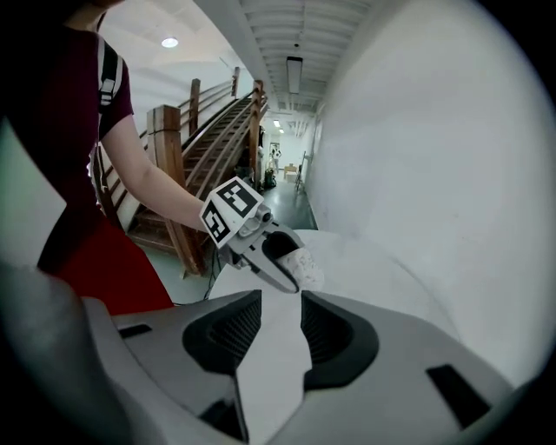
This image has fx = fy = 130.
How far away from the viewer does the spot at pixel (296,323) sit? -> 7.9 inches from the camera.
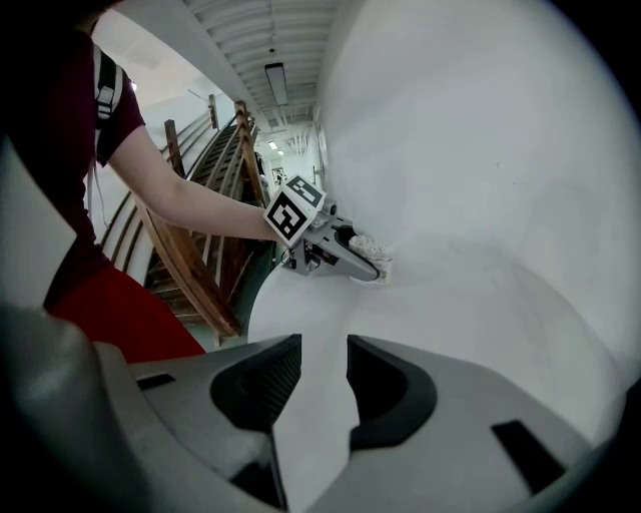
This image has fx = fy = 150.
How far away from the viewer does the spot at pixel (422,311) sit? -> 7.6 inches from the camera.
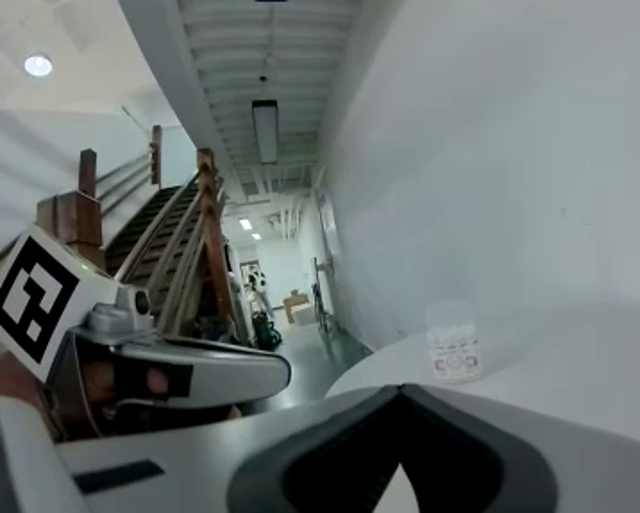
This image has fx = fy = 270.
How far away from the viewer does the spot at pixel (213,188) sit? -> 108.1 inches from the camera.
